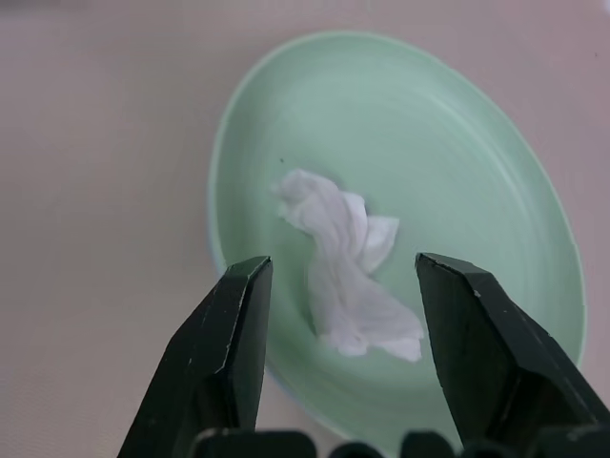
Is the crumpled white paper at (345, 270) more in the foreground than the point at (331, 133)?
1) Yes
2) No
1) Yes
